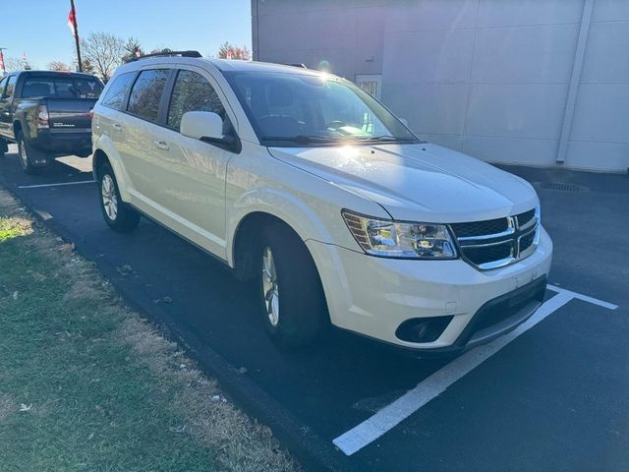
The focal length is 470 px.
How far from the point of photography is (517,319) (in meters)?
2.84

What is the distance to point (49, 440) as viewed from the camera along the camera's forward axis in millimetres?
2330

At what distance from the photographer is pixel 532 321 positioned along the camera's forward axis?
3.79 m

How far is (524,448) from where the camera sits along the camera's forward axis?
2.42m

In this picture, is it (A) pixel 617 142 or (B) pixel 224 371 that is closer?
(B) pixel 224 371

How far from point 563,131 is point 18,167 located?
1239cm

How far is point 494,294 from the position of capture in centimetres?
254

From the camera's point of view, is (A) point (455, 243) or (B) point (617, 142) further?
(B) point (617, 142)

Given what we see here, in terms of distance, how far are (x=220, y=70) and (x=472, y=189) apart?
2140 mm

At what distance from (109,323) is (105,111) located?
2.97m

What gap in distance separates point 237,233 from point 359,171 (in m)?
1.04

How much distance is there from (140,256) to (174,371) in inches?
90.1

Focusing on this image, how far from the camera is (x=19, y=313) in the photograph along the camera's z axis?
3555mm

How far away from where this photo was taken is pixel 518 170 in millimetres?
11297

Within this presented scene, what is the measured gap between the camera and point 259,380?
9.45ft

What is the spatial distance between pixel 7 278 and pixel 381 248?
3.54 meters

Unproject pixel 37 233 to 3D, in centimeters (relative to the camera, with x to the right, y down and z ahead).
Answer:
(-328, -3, 554)

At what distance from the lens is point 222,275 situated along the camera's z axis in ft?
14.8

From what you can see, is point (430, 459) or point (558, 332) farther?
point (558, 332)

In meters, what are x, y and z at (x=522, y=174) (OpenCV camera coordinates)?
(4.82, -1.42, 10.84)

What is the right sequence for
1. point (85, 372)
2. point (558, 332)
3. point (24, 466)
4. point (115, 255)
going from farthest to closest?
point (115, 255) → point (558, 332) → point (85, 372) → point (24, 466)

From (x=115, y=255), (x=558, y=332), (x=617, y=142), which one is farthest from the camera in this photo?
(x=617, y=142)

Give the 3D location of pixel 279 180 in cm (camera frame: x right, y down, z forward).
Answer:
(-22, -34, 289)
